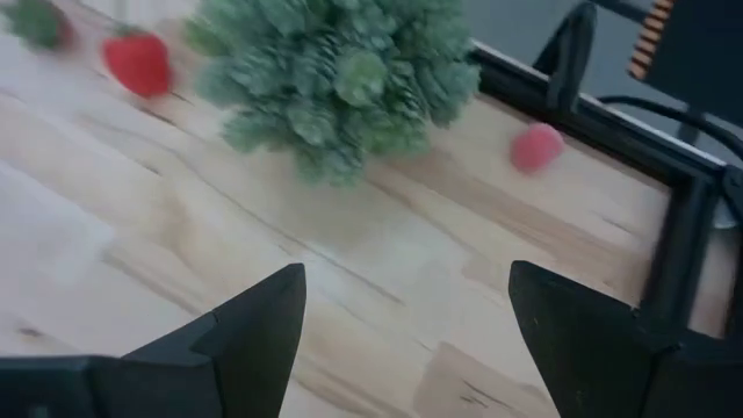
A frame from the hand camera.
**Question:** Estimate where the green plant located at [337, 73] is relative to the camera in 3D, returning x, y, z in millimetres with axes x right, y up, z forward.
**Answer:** (-14, 53, 147)

